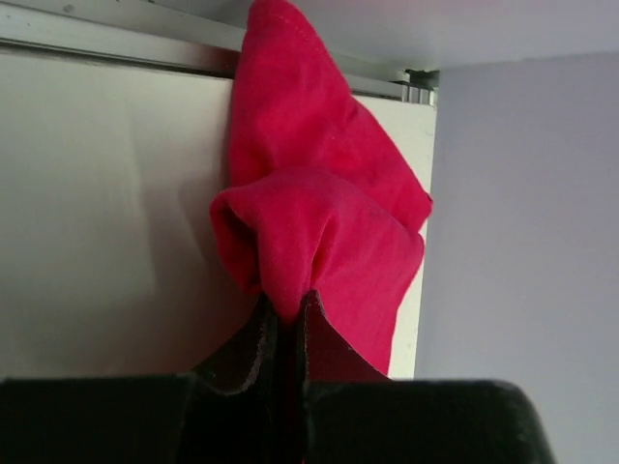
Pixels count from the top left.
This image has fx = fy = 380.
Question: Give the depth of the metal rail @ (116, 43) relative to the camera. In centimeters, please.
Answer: Its depth is about 11.7 cm.

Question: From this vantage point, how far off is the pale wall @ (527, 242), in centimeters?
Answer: That's 36.8 cm.

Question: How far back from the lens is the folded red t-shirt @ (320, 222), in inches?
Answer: It's 5.3 in away.

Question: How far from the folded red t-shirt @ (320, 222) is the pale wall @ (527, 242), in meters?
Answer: 0.311 m or so.

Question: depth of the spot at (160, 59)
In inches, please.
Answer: 5.1 in, roughly.

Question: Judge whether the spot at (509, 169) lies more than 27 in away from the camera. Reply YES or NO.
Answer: NO

